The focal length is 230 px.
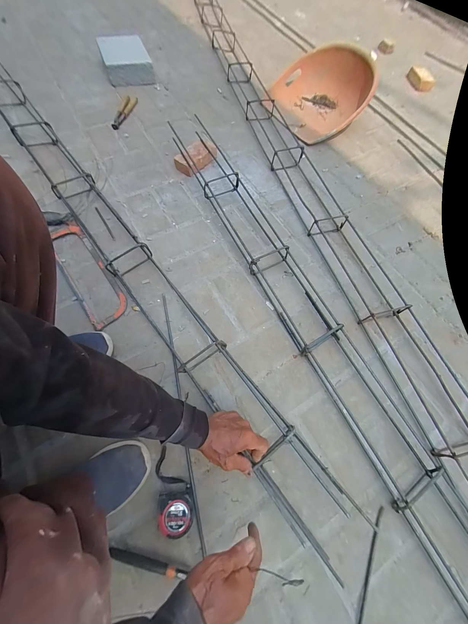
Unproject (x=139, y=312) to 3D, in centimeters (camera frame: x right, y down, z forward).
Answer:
(-25.6, 0.2, 63.5)

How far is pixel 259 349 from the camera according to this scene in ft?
2.003

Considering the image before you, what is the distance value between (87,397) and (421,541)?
0.678 m

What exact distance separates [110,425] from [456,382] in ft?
2.609

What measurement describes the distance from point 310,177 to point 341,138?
28.2 centimetres

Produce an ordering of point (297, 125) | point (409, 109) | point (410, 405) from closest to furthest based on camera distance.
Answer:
point (410, 405), point (297, 125), point (409, 109)

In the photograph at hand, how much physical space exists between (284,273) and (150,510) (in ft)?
2.145

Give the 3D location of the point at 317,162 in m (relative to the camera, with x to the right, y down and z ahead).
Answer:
(0.333, -0.592, 0.924)

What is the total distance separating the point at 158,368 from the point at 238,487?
31.3cm

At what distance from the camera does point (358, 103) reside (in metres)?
1.020

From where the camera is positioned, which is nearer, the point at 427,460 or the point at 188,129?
the point at 427,460

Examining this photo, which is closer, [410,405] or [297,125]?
[410,405]

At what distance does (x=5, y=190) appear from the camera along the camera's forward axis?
8.75 inches

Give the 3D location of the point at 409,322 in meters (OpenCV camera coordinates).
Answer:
(0.492, 0.030, 0.651)

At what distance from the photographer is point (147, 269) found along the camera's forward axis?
67.6 cm

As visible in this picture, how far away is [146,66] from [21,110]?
1.724ft

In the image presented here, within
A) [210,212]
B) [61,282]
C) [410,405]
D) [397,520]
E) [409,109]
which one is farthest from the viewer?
[409,109]

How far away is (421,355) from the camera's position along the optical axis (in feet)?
2.062

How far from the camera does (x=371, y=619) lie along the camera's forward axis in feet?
1.385

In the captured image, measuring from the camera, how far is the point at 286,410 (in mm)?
556

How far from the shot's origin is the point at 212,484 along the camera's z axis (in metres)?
0.491

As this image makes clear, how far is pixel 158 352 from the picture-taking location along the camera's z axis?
1.953 feet

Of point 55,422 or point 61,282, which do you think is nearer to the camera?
point 55,422
